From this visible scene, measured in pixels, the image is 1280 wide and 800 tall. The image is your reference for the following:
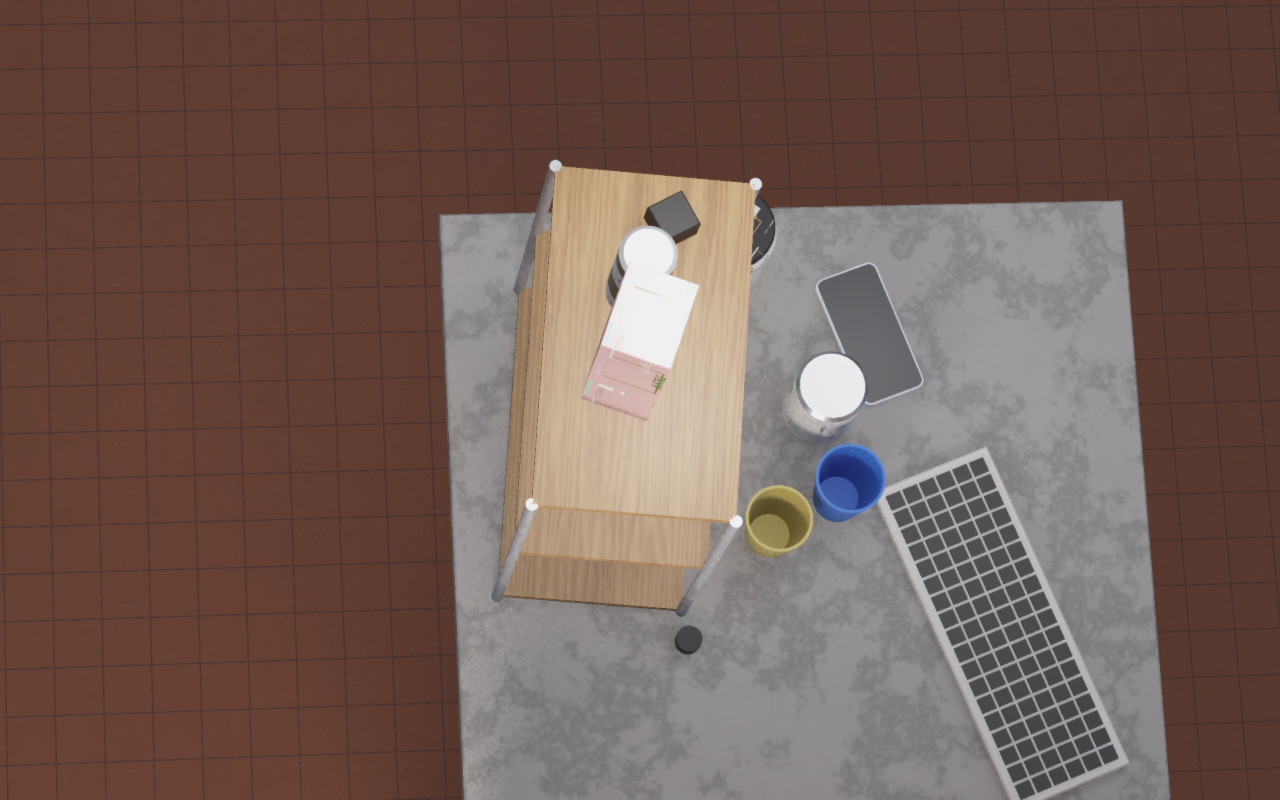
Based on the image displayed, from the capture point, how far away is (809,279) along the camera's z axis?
439.8cm

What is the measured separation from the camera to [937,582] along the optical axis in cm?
431.9

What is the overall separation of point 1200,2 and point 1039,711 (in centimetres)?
147.0

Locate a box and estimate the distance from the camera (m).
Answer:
(639, 341), 3.696 m

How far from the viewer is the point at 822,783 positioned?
14.026ft

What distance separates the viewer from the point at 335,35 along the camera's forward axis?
533.8 centimetres

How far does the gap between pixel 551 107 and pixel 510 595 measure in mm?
1211

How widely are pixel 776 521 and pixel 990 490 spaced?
0.224m

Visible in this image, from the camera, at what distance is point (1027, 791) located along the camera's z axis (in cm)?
427.8

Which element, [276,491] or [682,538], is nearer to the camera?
[682,538]

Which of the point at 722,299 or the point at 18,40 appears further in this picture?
the point at 18,40

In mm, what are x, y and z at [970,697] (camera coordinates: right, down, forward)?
(336, 303, 4298)

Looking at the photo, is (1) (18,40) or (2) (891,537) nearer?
(2) (891,537)

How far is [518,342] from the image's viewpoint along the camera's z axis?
4.339 meters

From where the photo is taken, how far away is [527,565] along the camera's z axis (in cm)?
428.5

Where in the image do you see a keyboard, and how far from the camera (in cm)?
(1000, 629), 431.5 cm

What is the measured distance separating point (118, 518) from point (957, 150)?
1.162 meters

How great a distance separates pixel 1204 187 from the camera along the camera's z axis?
5.412m

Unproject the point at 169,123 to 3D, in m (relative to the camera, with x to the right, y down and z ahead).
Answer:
(-0.589, -0.346, 5.288)
